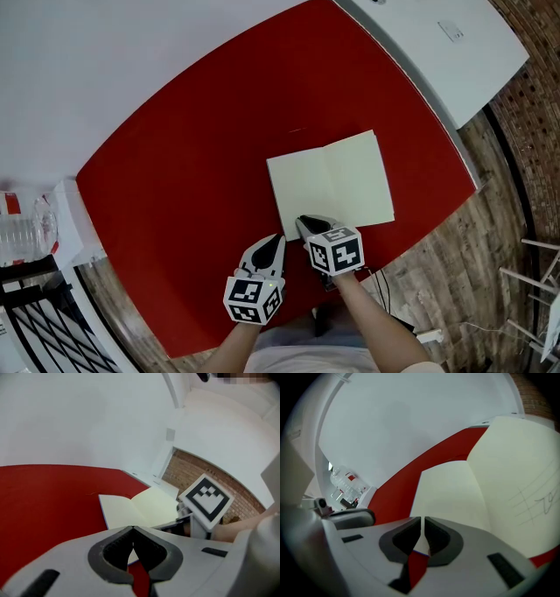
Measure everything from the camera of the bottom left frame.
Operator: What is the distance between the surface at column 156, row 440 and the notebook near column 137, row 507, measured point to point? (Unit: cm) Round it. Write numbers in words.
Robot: one hundred fourteen centimetres
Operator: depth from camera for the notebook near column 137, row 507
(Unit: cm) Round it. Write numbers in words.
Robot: thirty-two centimetres
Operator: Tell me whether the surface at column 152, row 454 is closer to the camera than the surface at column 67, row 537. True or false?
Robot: false
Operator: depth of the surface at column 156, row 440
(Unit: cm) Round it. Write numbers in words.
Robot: one hundred eleven centimetres
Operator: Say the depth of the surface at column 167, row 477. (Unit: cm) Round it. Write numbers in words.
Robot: one hundred sixty-four centimetres
